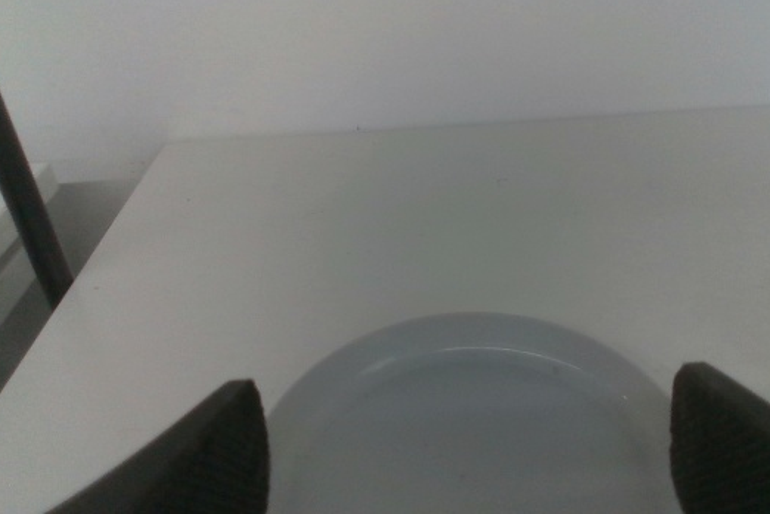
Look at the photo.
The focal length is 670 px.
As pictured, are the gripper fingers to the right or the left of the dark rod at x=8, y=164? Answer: Right
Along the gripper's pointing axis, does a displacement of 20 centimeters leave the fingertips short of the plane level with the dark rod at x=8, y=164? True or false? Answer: True
